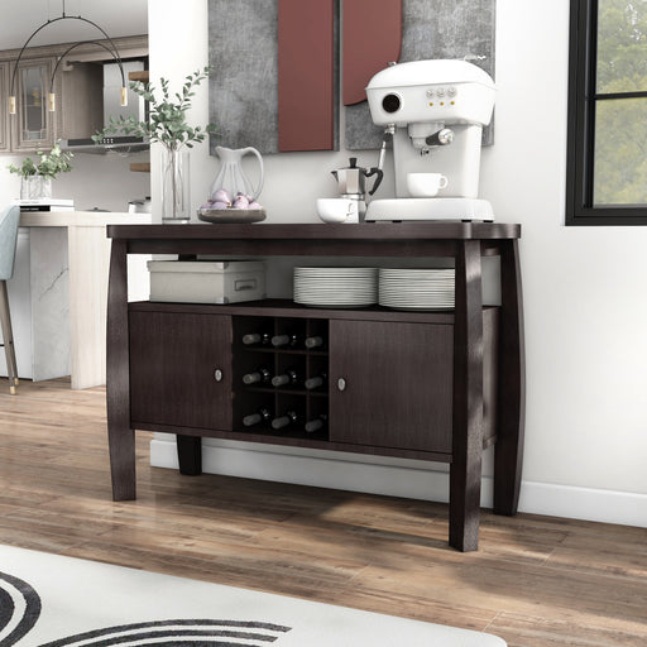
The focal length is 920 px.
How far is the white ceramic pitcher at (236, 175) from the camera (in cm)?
311.5
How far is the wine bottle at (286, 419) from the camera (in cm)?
286.8
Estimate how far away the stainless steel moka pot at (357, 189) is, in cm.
289.1
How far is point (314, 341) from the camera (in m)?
2.77
